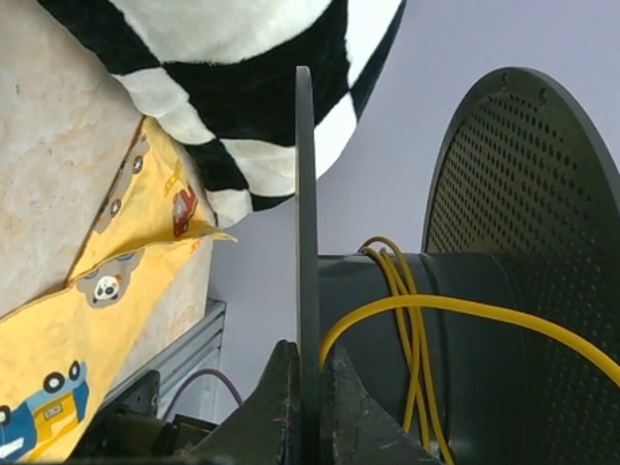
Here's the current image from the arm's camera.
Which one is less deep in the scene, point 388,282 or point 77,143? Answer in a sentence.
Of point 388,282 and point 77,143, the camera is closer to point 388,282.
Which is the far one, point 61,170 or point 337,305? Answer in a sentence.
Comparing point 61,170 with point 337,305, the object at greater depth is point 61,170.
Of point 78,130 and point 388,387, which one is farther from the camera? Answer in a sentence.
Of the two, point 388,387 and point 78,130, the farther is point 78,130.
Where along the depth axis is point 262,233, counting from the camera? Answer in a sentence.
In camera coordinates, point 262,233 has a depth of 33.0 inches.
